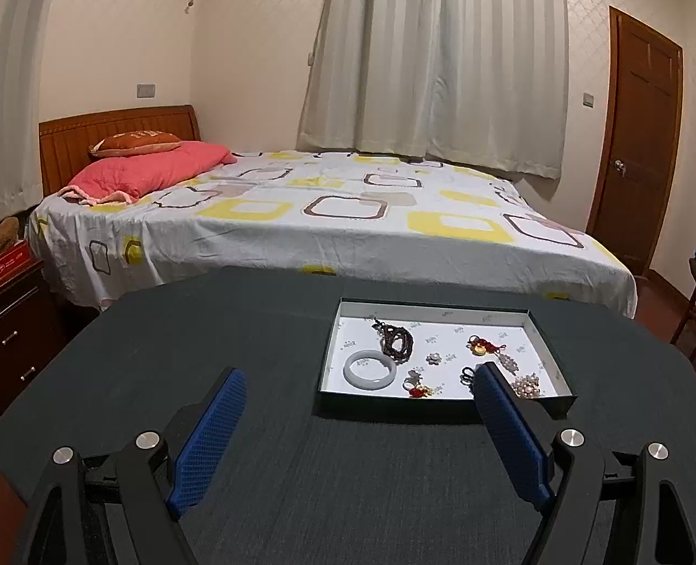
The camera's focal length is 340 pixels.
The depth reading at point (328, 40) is 1.622 m.
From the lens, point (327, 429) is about 0.349 m away.
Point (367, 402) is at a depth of 0.355 m.
